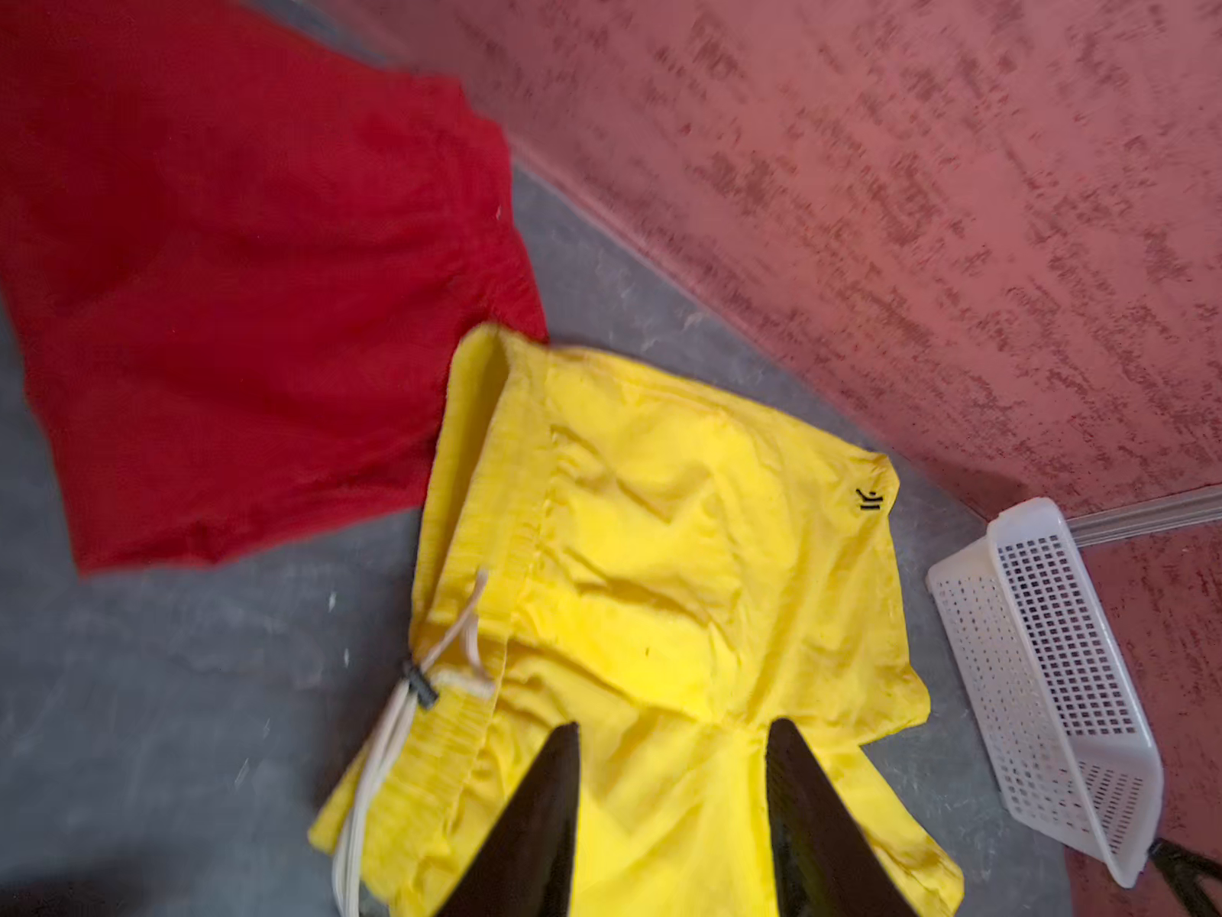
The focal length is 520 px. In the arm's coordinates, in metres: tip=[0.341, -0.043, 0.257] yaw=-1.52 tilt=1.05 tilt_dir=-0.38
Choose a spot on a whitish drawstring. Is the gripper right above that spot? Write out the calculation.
Whitish drawstring: at (386, 743)
Where the gripper would land: (412, 732)
Error right in the image ≈ -0.011 m
Error up in the image ≈ -0.003 m
Image right, in the arm's axes = (cos(yaw), sin(yaw)) = (cos(-1.52), sin(-1.52)) = (0.051, -0.999)
Image up, in the arm's axes = (-sin(yaw), cos(yaw)) = (0.999, 0.051)
Move = error right · image right + error up · image up = -0.011 · (0.051, -0.999) + (-0.003) · (0.999, 0.051) = (-0.004, 0.011) m
Goal = tip + move = (0.341, -0.043) + (-0.004, 0.011) = (0.337, -0.032) m
Distance to move = √((-0.004)² + 0.011²) = 0.012 m
Lined up (within 0.02 m)? 0.012 < 0.02, so yes
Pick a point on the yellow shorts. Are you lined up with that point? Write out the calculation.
Yellow shorts: at (671, 523)
Where the gripper would land: (412, 732)
Error right in the image ≈ 0.172 m
Error up in the image ≈ 0.135 m
Image right, in the arm's axes = (cos(yaw), sin(yaw)) = (cos(-1.52), sin(-1.52)) = (0.051, -0.999)
Image up, in the arm's axes = (-sin(yaw), cos(yaw)) = (0.999, 0.051)
Move = error right · image right + error up · image up = 0.172 · (0.051, -0.999) + 0.135 · (0.999, 0.051) = (0.144, -0.165) m
Goal = tip + move = (0.341, -0.043) + (0.144, -0.165) = (0.485, -0.208) m
Distance to move = √(0.144² + (-0.165)²) = 0.219 m
Lined up (within 0.02 m)? 0.219 ≥ 0.02, so no
